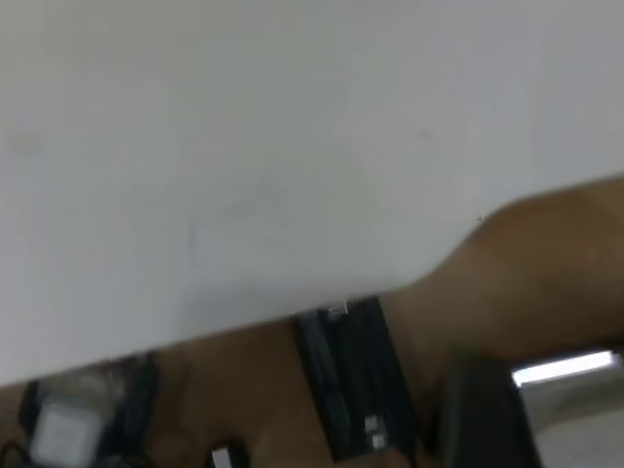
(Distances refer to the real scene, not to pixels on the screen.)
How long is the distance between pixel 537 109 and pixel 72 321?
0.727 ft

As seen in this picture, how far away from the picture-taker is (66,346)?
0.388m

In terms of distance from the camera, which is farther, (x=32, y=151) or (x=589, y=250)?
(x=589, y=250)

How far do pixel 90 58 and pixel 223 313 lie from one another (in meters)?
0.125

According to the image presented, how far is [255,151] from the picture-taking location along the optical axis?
387mm

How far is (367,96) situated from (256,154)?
54 millimetres

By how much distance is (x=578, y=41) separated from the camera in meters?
0.385

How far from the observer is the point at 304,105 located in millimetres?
387

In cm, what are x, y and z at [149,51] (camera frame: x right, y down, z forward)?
(-7.1, -8.0, 38.7)

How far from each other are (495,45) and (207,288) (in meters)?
0.164

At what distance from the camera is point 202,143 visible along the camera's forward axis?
0.387 meters

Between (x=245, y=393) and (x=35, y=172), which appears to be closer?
(x=35, y=172)

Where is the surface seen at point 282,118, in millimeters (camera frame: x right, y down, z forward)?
(-13, -51, 387)

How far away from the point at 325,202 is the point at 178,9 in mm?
106

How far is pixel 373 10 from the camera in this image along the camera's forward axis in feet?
1.267

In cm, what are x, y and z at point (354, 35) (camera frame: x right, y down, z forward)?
(1.8, -8.7, 38.6)

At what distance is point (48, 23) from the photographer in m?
0.388

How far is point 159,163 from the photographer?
38.7 centimetres

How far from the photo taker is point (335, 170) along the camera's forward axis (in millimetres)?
387

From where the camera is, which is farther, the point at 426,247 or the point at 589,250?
the point at 589,250

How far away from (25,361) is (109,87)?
0.408 feet
